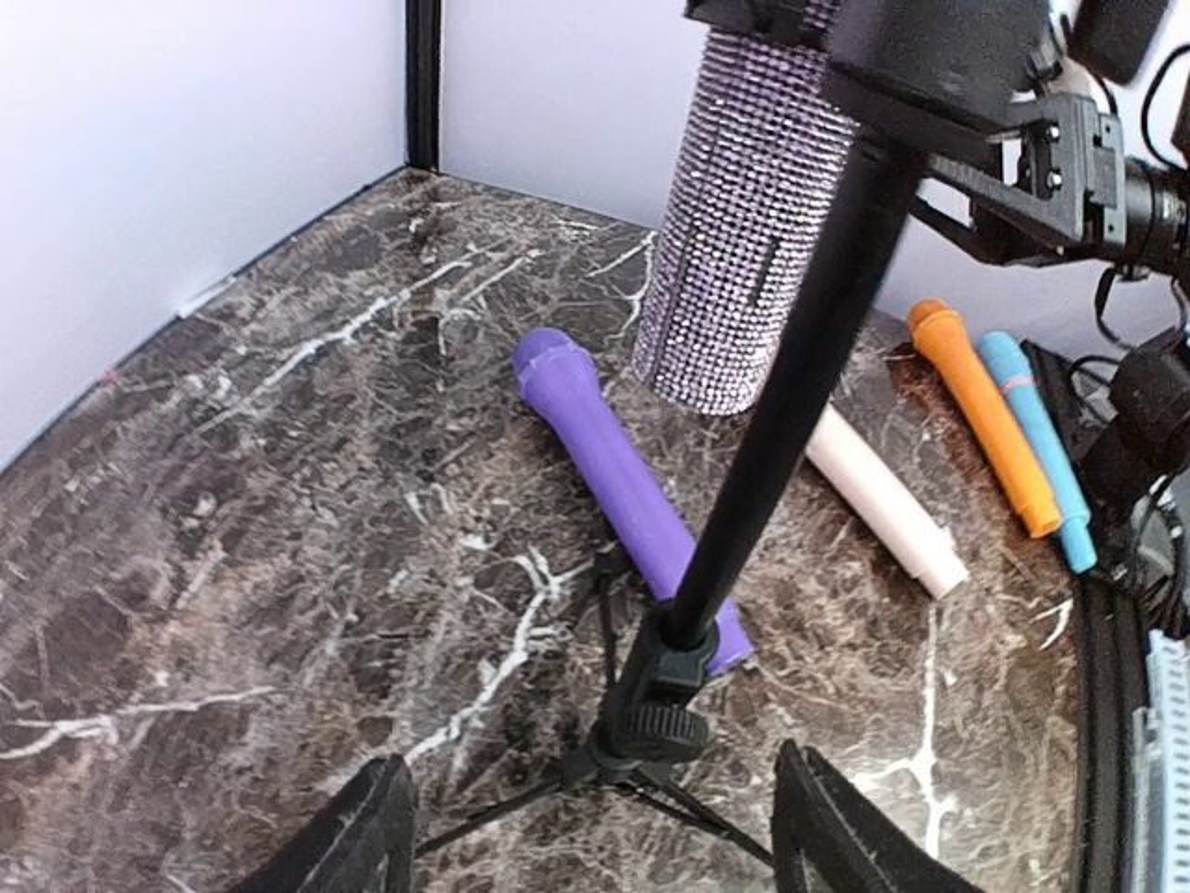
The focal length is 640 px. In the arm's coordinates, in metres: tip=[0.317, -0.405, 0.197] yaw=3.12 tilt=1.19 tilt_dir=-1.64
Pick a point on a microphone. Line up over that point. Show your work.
Microphone: pixel (766, 144)
Where the gripper would land: (542, 882)
Gap right in the image ≈ 0.030 m
Gap up in the image ≈ 0.101 m
Image right, in the arm's axes = (cos(yaw), sin(yaw)) = (cos(3.12), sin(3.12)) = (-1.000, 0.022)
Image up, in the arm's axes = (-sin(yaw), cos(yaw)) = (-0.022, -1.000)
Move = gap right * image right + gap up * image up = 0.030 * (-1.000, 0.022) + 0.101 * (-0.022, -1.000) = (-0.032, -0.100) m
Target = tip + move = (0.317, -0.405) + (-0.032, -0.100) = (0.285, -0.505) m
Distance to move = sqrt((-0.032)^2 + (-0.100)^2) = 0.105 m
Lined up to begin with (within 0.02 m)? 0.105 >= 0.02, so no
